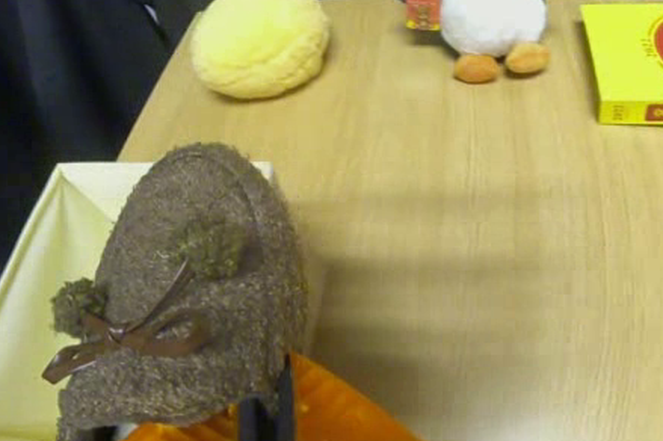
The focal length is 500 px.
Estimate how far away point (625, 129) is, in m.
0.409
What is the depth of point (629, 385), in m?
0.269
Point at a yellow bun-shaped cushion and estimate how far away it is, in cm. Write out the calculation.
Position in the image: (259, 41)
Edges: (192, 38), (328, 38)
Size in pixels = 328 − 192 = 136 px
Real size ≈ 15.9 cm
Distance from the camera = focal length × real size ÷ size in pixels = 500 × 15.9 ÷ 136 = 58.5 cm
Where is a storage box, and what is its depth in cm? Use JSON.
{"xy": [3, 403], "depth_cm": 31.5}
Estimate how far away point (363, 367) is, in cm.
36.4
